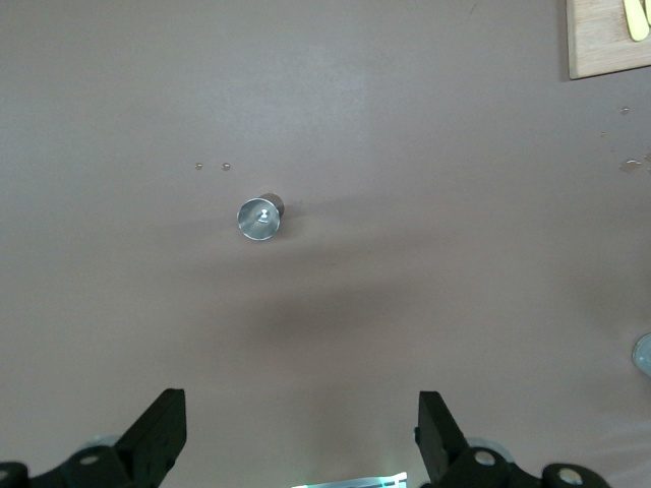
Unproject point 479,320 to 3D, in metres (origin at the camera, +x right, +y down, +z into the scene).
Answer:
(0.235, 0.113, 0.614)

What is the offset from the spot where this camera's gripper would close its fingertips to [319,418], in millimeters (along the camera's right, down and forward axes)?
(-5, 215, 474)

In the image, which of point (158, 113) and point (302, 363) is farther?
point (302, 363)

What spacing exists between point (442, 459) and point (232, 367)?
1.775 ft

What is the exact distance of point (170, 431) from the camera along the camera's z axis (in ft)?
0.45

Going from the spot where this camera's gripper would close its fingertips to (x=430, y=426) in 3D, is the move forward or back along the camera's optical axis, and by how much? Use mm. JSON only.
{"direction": "back", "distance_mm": 34}

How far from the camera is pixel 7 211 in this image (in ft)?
1.77

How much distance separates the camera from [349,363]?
0.62 meters

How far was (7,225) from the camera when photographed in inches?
21.46

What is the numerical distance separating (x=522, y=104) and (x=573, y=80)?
76mm

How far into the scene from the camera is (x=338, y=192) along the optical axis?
1.837ft

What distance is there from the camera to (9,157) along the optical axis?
0.53m

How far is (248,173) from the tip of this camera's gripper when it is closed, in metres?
0.43

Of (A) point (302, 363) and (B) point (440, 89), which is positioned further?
(A) point (302, 363)

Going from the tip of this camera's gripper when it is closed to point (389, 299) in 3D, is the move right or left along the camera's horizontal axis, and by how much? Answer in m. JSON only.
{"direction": "right", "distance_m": 0.101}

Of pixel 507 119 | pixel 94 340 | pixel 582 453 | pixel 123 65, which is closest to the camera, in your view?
pixel 123 65

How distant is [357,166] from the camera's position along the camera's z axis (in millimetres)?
553

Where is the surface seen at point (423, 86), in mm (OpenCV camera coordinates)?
(128, -219, 533)

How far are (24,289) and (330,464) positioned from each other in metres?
0.55

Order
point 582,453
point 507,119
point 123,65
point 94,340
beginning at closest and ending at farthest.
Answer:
1. point 123,65
2. point 507,119
3. point 94,340
4. point 582,453

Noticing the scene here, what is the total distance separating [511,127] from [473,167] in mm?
74

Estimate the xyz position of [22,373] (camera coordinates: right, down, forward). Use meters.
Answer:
(-0.466, 0.191, 0.594)

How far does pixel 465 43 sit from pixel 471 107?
83 millimetres

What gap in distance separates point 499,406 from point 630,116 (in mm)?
481

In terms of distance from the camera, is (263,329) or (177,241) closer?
(177,241)

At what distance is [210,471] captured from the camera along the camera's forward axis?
651 mm

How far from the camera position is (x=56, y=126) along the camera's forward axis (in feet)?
1.71
